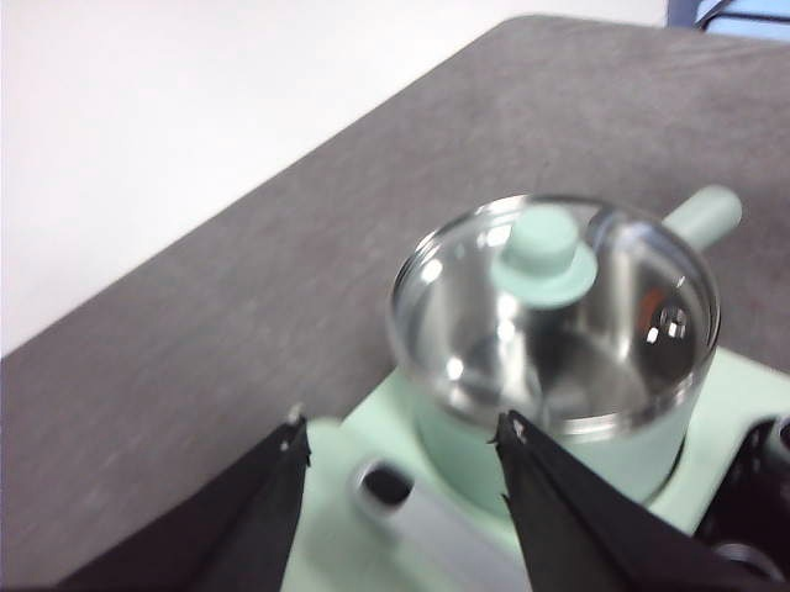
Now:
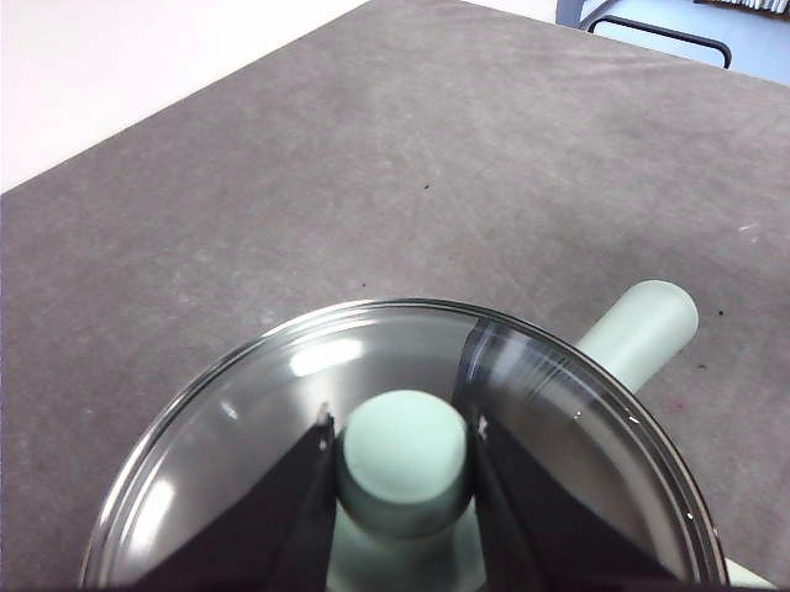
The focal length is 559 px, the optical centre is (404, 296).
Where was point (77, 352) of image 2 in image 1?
[310, 287]
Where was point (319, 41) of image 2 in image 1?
[452, 66]
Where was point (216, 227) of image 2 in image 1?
[390, 207]
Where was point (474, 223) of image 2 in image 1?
[586, 189]
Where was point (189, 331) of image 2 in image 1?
[380, 272]
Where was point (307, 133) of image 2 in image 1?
[449, 137]
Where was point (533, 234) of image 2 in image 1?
[636, 193]
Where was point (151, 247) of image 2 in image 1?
[347, 223]
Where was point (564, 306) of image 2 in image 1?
hidden
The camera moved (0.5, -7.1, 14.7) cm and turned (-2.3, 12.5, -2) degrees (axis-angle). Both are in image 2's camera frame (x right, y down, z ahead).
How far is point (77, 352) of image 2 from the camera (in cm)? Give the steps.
Match in image 1: (310, 287)
Lens distortion: small
Without the rotation = (310, 287) rotated by (2.3, -12.5, 2) degrees = (178, 257)
Disparity in x = 178 − 77 = 101 px
Pixels from centre = 178 − 404 = -226 px
Depth = (focal length × move right − pixels from centre × move ahead) / disparity = (559 × 0.5 − (-226) × 14.7) / 101 = (279.5 − (-3322.2)) / 101 = 3601.7 / 101 = 35.7 cm
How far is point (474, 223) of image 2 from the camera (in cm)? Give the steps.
Match in image 1: (586, 189)
Lens distortion: small
Without the rotation = (586, 189) rotated by (2.3, -12.5, 2) degrees = (463, 175)
Disparity in y = 175 − 223 = -48 px
Pixels from centre = 175 − 296 = -121 px
Depth = (focal length × move down − pixels from centre × move ahead) / disparity = (559 × (-7.1) − (-121) × 14.7) / (-48) = (-3968.9 − (-1778.7)) / (-48) = -2190.2 / (-48) = 45.6 cm
